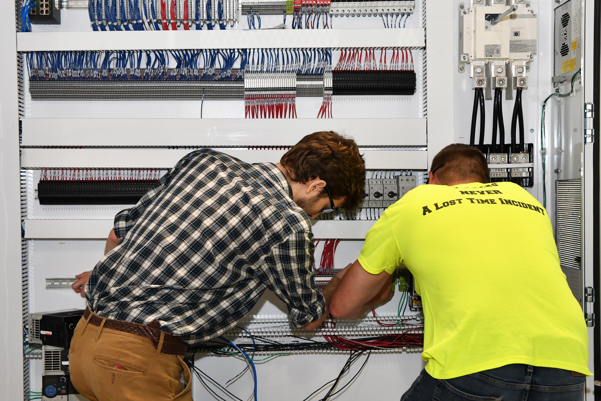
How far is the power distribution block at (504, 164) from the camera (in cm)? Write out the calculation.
Opposite edges: (483, 153), (533, 153)
Real span ~ 25.5 cm
Span in the image = 533 - 483 = 50 px
Focal length ~ 410 px
Distance = focal length * real span / span in the image = 410 * 25.5 / 50 = 209.1 cm
